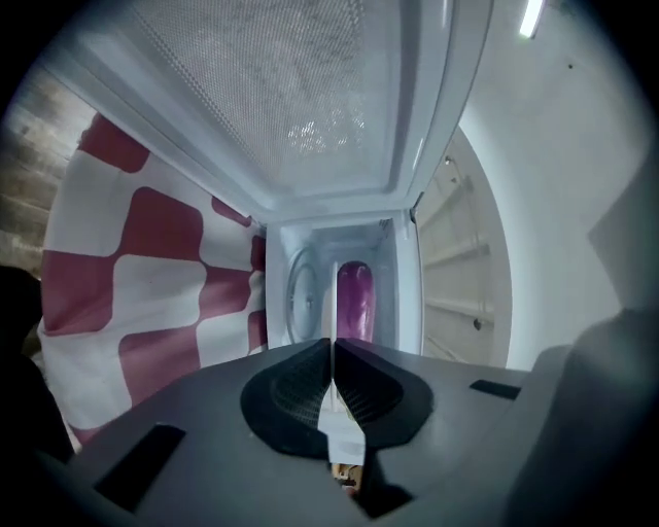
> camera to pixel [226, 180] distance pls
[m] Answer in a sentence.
Relative to the camera, pixel [226, 180] sits at a depth of 0.126 m.
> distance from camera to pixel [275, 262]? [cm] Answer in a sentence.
The depth of pixel [275, 262] is 24.2 cm.
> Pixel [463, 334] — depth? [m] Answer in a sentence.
In this image, the depth of pixel [463, 334] is roughly 2.677 m.
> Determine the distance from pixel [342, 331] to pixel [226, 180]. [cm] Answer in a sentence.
The distance of pixel [342, 331] from pixel [226, 180] is about 18.8 cm.
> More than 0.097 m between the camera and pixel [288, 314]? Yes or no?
yes
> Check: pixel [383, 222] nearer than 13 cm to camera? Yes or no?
no
